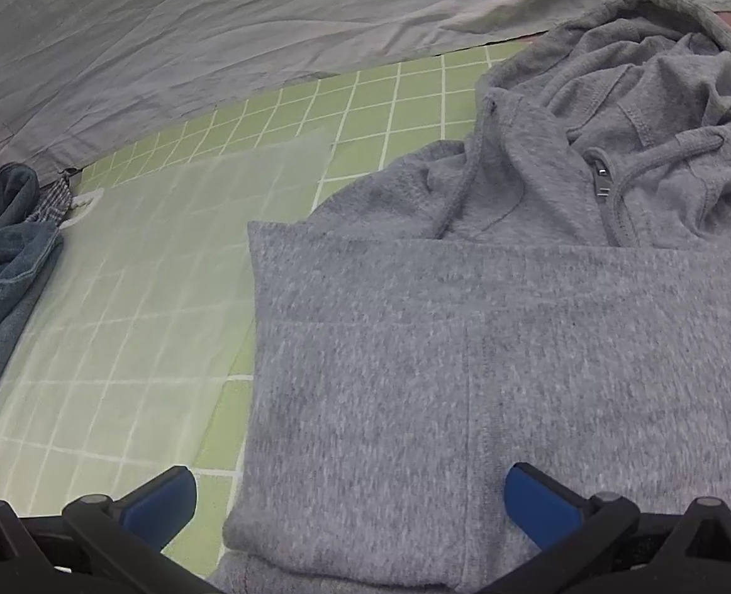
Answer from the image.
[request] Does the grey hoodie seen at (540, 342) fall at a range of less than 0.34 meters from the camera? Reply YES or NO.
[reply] YES.
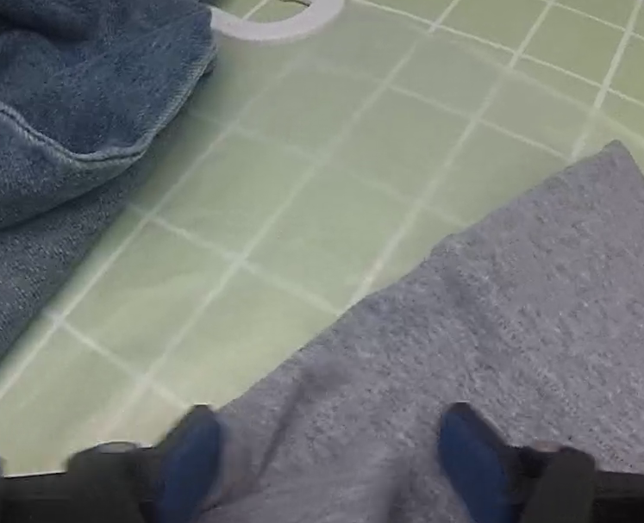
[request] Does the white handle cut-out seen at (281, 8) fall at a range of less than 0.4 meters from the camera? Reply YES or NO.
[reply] YES.
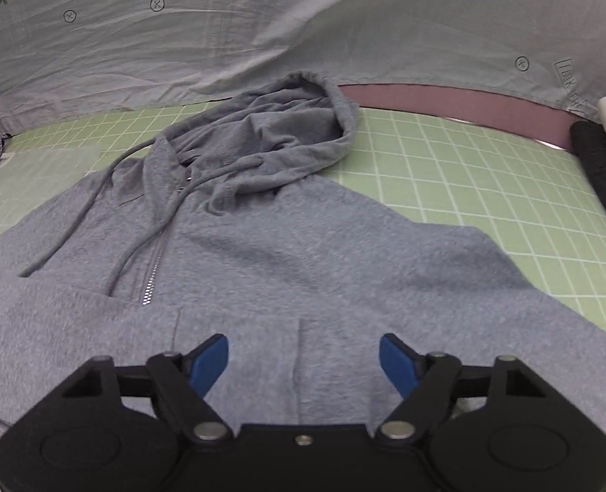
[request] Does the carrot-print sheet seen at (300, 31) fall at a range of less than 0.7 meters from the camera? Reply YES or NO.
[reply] YES.
